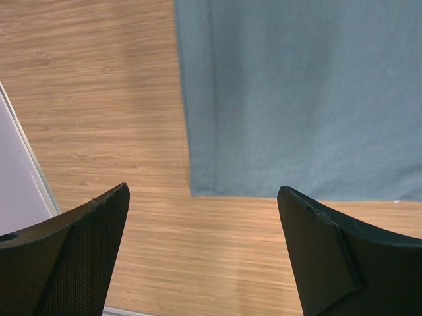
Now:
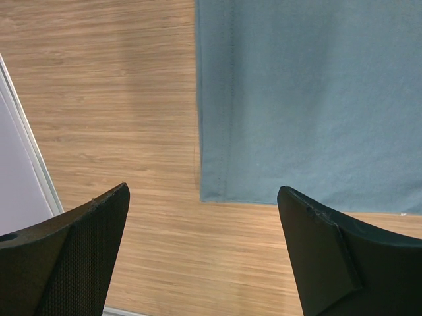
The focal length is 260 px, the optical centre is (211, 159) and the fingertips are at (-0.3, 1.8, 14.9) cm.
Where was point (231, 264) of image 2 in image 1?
[227, 260]
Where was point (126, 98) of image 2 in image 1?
[113, 95]
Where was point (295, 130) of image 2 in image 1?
[280, 119]
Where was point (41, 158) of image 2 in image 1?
[35, 159]
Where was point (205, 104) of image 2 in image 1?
[189, 97]
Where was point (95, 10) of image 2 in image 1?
[77, 8]
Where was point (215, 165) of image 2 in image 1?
[203, 159]
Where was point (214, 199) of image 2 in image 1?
[204, 193]
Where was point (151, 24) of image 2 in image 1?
[132, 19]
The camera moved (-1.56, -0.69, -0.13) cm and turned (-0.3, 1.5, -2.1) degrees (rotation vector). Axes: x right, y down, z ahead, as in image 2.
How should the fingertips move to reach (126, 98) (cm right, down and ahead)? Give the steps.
In image 1: (113, 95)
Lens distortion: small
Corrected for the turn = (113, 95) rotated by (0.3, -1.5, 2.1) degrees = (107, 89)
Parallax in x = 107 - 126 = -19 px
Pixels from centre = 107 - 211 = -104 px
Depth = (focal length × move right - pixels from centre × move ahead) / parallax = (260 × (-1.56) - (-104) × (-0.13)) / (-19) = (-405.6 - 13.52) / (-19) = -419.12 / (-19) = 22.1 cm
Right of the camera = (x - centre x) × depth / focal length = (126 - 211) × 22.1 / 260 = -7.2 cm
Down from the camera = (y - centre y) × depth / focal length = (98 - 159) × 22.1 / 260 = -5.2 cm
Offset = (right, down, depth) - fingertips = (-7.2, -5.2, 22.1) - (-0.3, 1.8, 14.9) = (-6.9, -7.0, 7.2) cm
Between the fingers? no
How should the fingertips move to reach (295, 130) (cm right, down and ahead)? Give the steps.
In image 1: (280, 119)
Lens distortion: small
Corrected for the turn = (280, 119) rotated by (0.3, -1.5, 2.1) degrees = (274, 120)
Parallax in x = 274 - 295 = -21 px
Pixels from centre = 274 - 211 = 63 px
Depth = (focal length × move right - pixels from centre × move ahead) / parallax = (260 × (-1.56) - 63 × (-0.13)) / (-21) = (-405.6 - (-8.19)) / (-21) = -397.41 / (-21) = 18.9 cm
Right of the camera = (x - centre x) × depth / focal length = (295 - 211) × 18.9 / 260 = 6.1 cm
Down from the camera = (y - centre y) × depth / focal length = (130 - 159) × 18.9 / 260 = -2.1 cm
Offset = (right, down, depth) - fingertips = (6.1, -2.1, 18.9) - (-0.3, 1.8, 14.9) = (6.4, -3.9, 4.0) cm
Between the fingers? no
